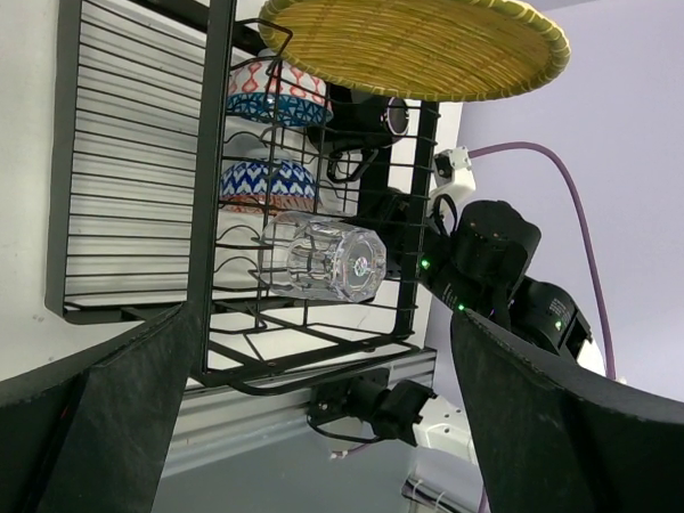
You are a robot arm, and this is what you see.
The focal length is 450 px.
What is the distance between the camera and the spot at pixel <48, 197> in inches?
15 in

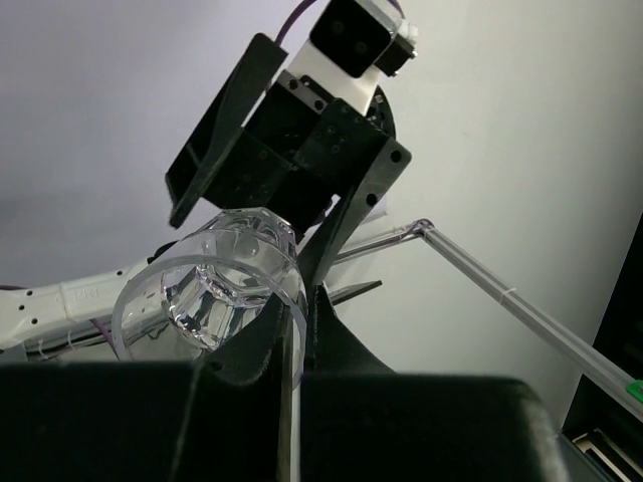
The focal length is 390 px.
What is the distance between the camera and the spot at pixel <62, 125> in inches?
26 in

